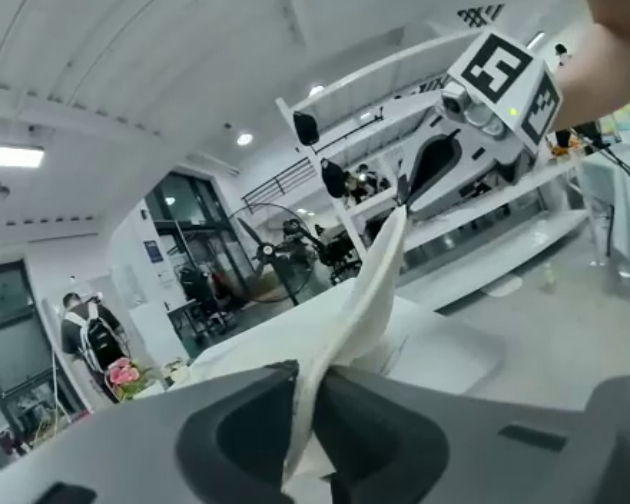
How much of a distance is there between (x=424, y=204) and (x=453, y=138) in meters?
0.076

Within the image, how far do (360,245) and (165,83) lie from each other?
2.264m

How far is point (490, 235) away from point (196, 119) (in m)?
3.386

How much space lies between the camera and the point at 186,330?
3306mm

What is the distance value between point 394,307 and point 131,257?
407.4 centimetres

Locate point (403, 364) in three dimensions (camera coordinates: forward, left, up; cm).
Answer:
(24.7, -11.4, -14.2)

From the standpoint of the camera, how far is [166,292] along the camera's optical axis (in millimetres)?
3307

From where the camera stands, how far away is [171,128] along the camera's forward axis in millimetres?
2020

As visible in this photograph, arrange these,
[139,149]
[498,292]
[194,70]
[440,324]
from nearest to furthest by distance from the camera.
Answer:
[440,324] → [498,292] → [194,70] → [139,149]

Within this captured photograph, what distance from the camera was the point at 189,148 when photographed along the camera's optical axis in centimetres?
222.6

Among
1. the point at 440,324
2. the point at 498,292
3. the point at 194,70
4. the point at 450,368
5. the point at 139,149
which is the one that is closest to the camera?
the point at 450,368

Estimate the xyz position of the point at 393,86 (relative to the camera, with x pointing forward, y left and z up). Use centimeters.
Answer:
(164.0, -71.3, 148.8)

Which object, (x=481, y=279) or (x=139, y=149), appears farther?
(x=139, y=149)

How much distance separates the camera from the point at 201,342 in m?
3.227

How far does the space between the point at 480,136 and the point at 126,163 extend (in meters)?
3.195

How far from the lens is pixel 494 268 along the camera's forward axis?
1.364 metres

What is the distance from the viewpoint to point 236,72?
1.813 meters

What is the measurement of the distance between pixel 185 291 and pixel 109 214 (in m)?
1.985

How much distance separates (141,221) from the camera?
3.413 m

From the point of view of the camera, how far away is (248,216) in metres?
1.639

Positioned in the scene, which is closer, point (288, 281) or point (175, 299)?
point (288, 281)

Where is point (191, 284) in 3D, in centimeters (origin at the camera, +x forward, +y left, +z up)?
(379.9, 240.3, -61.7)

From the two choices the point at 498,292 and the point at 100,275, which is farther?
the point at 100,275
